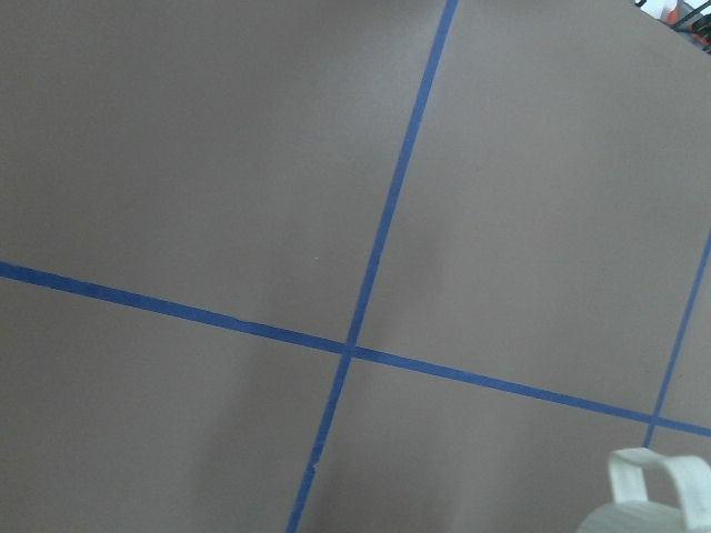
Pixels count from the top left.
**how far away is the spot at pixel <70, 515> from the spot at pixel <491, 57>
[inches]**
19.8

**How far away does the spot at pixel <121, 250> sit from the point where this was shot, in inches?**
14.6

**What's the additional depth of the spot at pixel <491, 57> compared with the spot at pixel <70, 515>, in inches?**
3.5

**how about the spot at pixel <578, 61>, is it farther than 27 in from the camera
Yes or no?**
no

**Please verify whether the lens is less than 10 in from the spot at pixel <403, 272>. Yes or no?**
no

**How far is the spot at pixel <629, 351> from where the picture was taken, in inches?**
22.2

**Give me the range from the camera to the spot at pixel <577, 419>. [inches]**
21.5

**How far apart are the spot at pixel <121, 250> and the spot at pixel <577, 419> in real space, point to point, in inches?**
18.5

